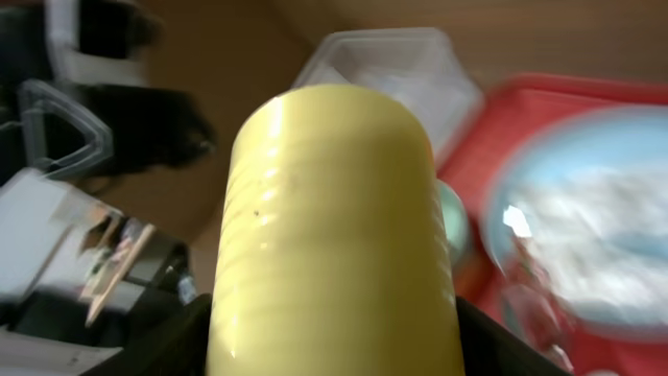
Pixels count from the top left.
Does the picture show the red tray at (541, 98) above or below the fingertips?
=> Above
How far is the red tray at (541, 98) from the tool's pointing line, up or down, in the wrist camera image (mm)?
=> Up 6 millimetres
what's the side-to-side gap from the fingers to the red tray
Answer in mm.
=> Right 233 millimetres
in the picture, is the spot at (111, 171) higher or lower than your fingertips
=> Higher
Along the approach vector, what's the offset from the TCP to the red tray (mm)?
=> Approximately 312 millimetres
